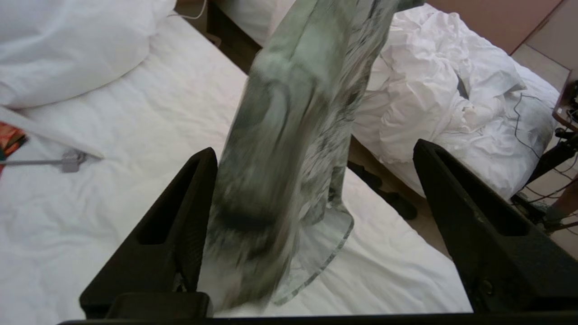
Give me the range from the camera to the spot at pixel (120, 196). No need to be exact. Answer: 0.62m.
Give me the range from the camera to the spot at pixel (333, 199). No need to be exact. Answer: 0.66m.
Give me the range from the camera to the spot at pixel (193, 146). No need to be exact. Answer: 0.74m.
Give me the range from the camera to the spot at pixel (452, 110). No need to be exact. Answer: 1.05m.
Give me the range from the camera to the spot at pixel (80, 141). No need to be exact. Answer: 0.68m.
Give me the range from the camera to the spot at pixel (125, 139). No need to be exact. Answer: 0.71m.
